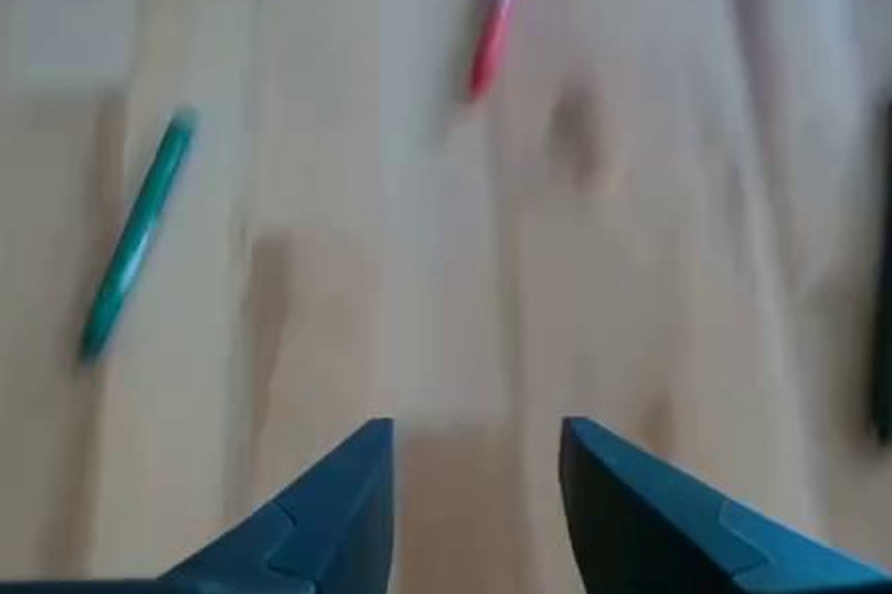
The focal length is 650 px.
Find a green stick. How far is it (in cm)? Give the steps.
Location: (137, 235)
Edges: (84, 362), (189, 109)
Apparent span = √((189 - 84)² + (362 - 109)²) = 274 px
True span ≈ 9.0 cm
Depth = focal length × true span / apparent span = 650 × 9.0 / 274 = 21.4 cm
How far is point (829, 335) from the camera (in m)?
0.21
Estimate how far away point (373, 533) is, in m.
0.08
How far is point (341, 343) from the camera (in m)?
0.20
